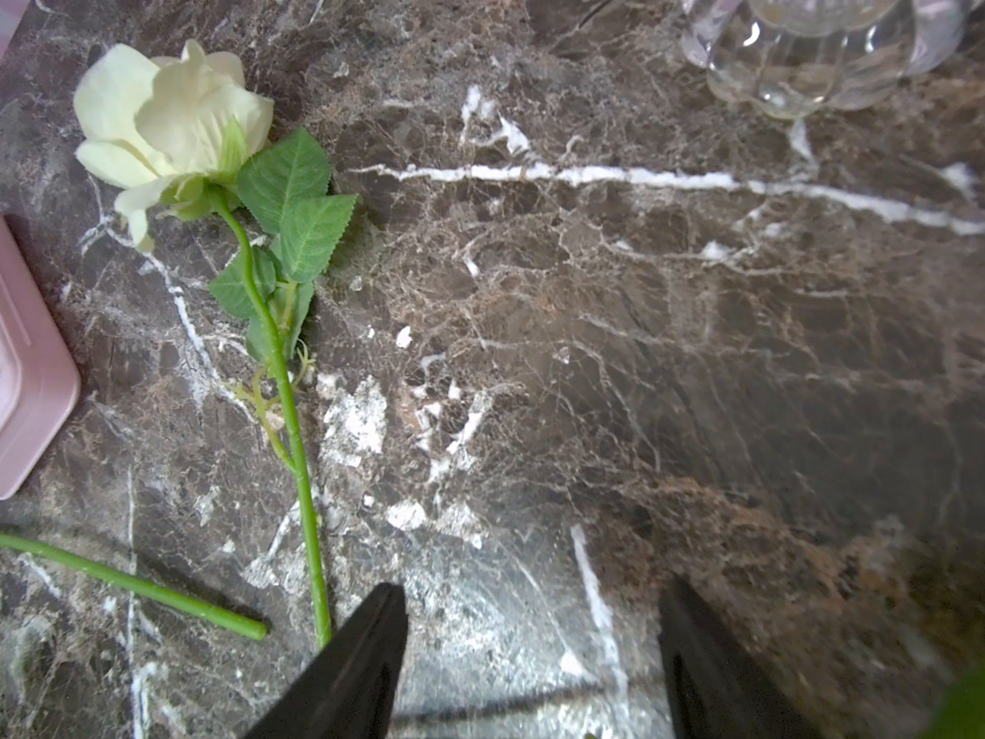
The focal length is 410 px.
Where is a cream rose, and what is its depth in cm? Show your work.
Location: (174, 124)
Edges: (93, 174), (243, 74)
Span in pixels = √((243 − 93)² + (174 − 74)²) = 180 px
Physical span ≈ 8.5 cm
Distance from the camera = focal length × physical span / span in pixels = 410 × 8.5 / 180 = 19.4 cm
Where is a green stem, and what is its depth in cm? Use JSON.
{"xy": [252, 629], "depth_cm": 17.5}
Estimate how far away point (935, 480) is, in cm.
11.9
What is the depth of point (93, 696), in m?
0.203
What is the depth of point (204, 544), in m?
0.197
